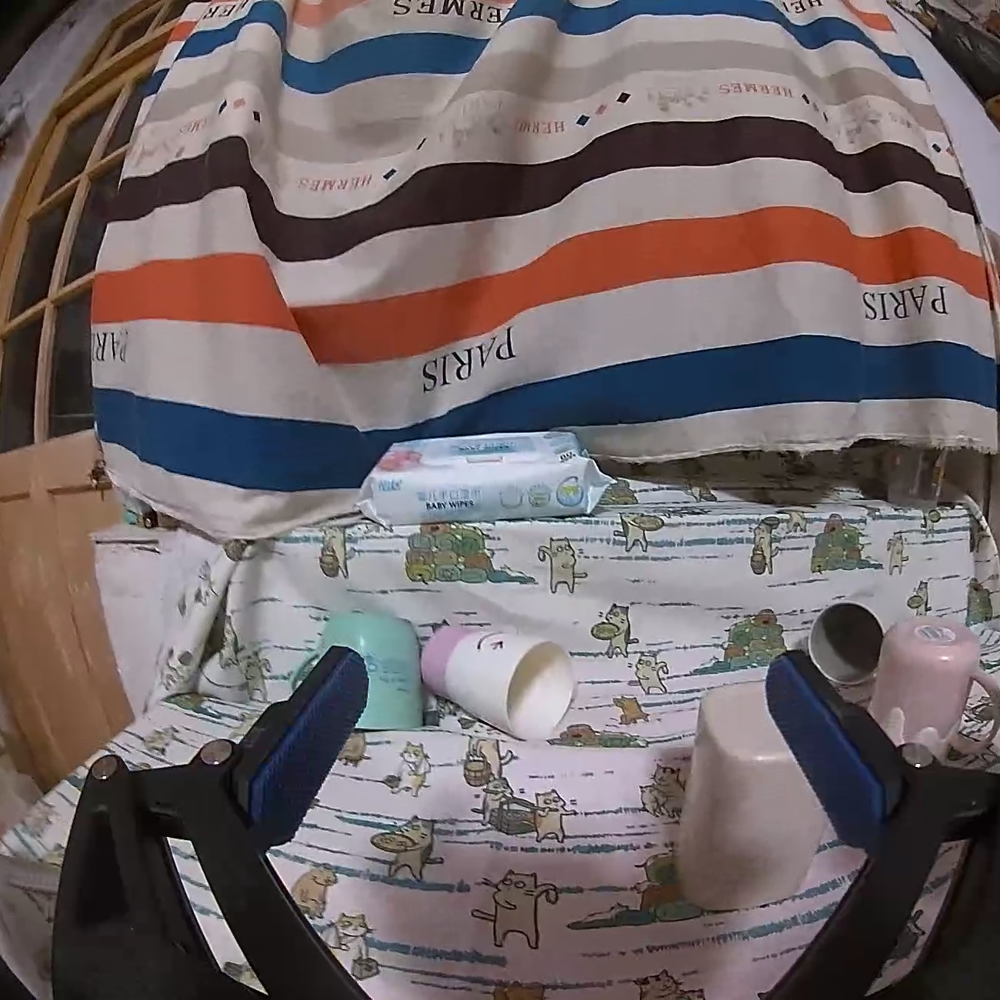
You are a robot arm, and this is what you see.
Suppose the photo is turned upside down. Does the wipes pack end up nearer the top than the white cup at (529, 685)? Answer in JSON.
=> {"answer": "no"}
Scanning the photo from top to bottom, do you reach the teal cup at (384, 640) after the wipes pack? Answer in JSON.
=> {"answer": "yes"}
